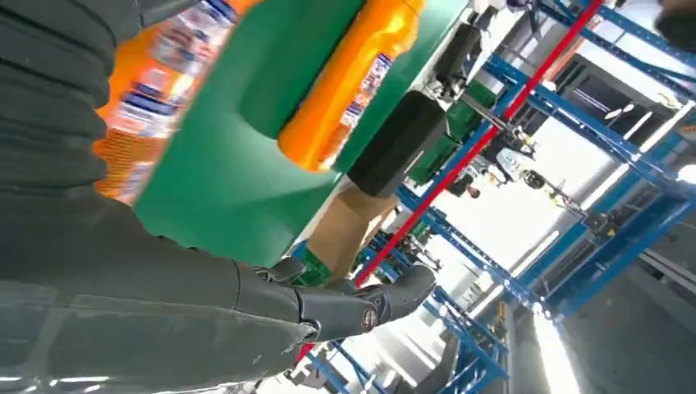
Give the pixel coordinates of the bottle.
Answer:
[157,91]

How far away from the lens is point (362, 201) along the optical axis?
0.991m
